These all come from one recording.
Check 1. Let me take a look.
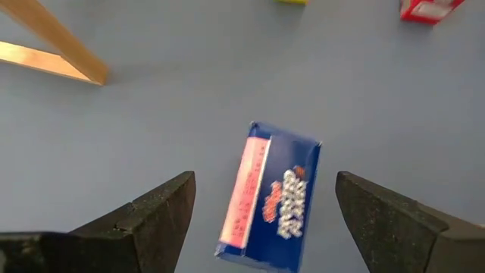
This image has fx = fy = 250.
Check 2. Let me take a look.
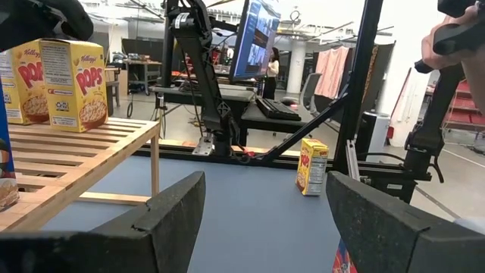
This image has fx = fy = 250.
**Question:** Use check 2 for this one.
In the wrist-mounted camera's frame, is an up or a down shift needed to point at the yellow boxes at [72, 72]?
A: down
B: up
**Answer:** B

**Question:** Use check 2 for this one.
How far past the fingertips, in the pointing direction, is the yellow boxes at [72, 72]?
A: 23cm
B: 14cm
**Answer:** A

